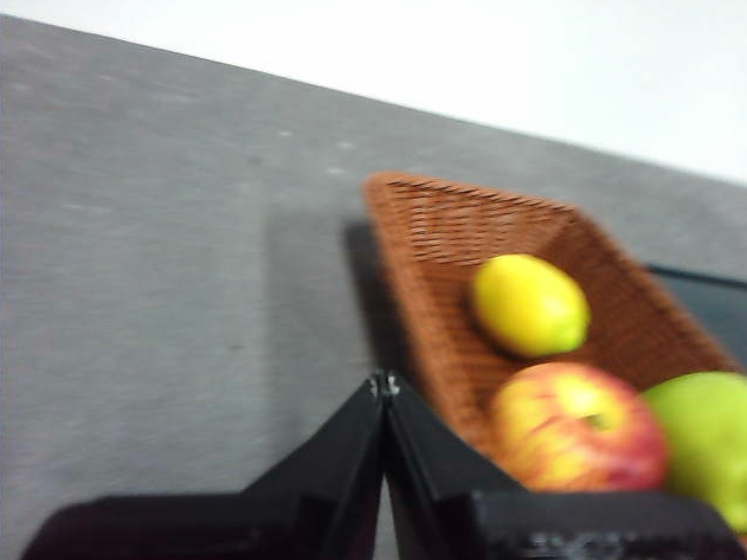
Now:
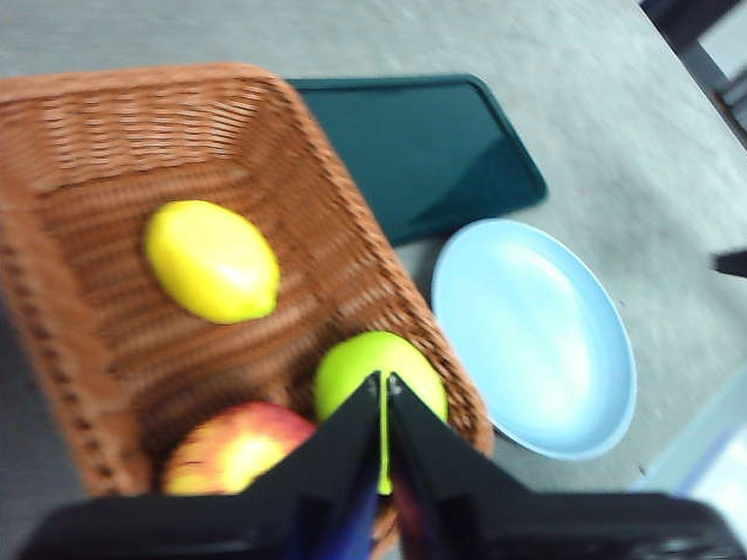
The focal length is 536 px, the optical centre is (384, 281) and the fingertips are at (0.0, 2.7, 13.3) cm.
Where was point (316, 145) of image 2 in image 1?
[614, 252]
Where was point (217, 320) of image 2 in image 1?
[528, 350]
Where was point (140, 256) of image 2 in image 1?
[465, 311]
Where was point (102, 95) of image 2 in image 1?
[457, 195]
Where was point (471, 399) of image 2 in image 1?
out of view
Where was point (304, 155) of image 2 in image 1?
[602, 264]
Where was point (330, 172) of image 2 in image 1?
[626, 269]
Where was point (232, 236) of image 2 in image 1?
[548, 281]
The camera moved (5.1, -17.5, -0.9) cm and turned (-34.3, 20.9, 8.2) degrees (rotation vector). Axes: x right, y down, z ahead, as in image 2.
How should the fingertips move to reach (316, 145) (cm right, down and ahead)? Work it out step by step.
In image 1: (614, 252)
Lens distortion: small
Corrected for the turn = (614, 252) rotated by (34.3, -20.9, -8.2) degrees = (397, -136)
Parallax in y = -136 − 145 = -281 px
Pixels from centre = -136 − 281 = -417 px
Depth = (focal length × move down − pixels from centre × move ahead) / parallax = (536 × (-17.5) − (-417) × (-0.9)) / (-281) = (-9380 − 375.3) / (-281) = -9755.3 / (-281) = 34.7 cm
Right of the camera = (x − centre x) × depth / focal length = (316 − 384) × 34.7 / 536 = -4.4 cm
Down from the camera = (y − centre y) × depth / focal length = (145 − 281) × 34.7 / 536 = -8.8 cm
From the fingertips = (right, down, depth) − fingertips = (-4.4, -8.8, 34.7) − (0.0, 2.7, 13.3) = (-4.4, -11.5, 21.4) cm
Between the fingers? no
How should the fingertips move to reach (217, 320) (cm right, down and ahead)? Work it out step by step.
In image 1: (528, 350)
Lens distortion: small
Corrected for the turn = (528, 350) rotated by (34.3, -20.9, -8.2) degrees = (312, -1)
Parallax in y = -1 − 320 = -321 px
Pixels from centre = -1 − 281 = -282 px
Depth = (focal length × move down − pixels from centre × move ahead) / parallax = (536 × (-17.5) − (-282) × (-0.9)) / (-321) = (-9380 − 253.8) / (-321) = -9633.8 / (-321) = 30.0 cm
Right of the camera = (x − centre x) × depth / focal length = (217 − 384) × 30.0 / 536 = -9.3 cm
Down from the camera = (y − centre y) × depth / focal length = (320 − 281) × 30.0 / 536 = 2.2 cm
From the fingertips = (right, down, depth) − fingertips = (-9.3, 2.2, 30.0) − (0.0, 2.7, 13.3) = (-9.3, -0.5, 16.7) cm
Between the fingers? no
